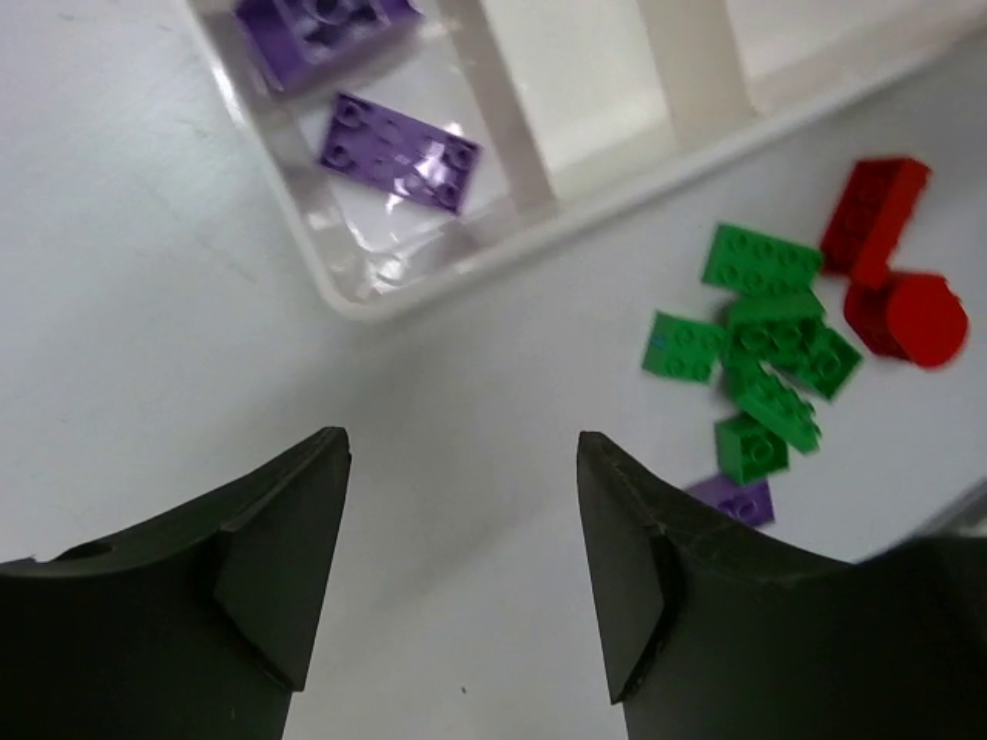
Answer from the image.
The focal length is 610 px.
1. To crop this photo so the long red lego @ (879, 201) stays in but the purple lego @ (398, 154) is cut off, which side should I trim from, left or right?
left
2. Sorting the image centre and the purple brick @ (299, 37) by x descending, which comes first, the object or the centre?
the centre
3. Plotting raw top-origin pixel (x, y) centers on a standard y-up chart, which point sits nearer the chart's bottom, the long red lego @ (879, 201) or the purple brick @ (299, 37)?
the purple brick
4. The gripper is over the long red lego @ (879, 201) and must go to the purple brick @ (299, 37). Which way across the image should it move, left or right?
left
